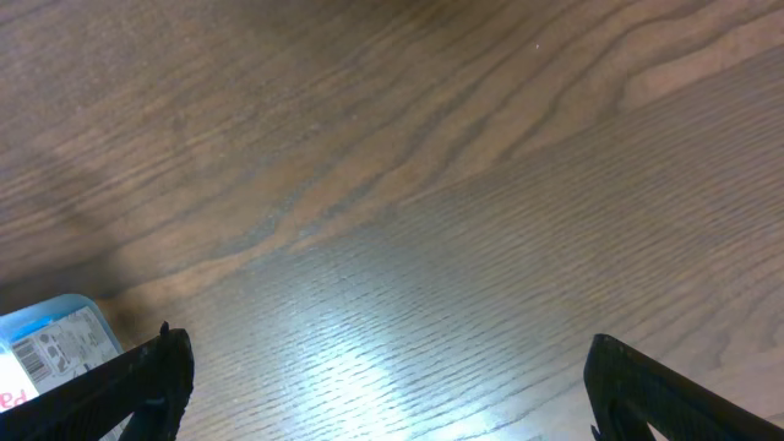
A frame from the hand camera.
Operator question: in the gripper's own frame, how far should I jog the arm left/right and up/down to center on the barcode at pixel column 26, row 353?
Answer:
0.189 meters to the left / 0.078 meters down
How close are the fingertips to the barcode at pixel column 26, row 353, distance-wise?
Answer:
approximately 0.222 meters
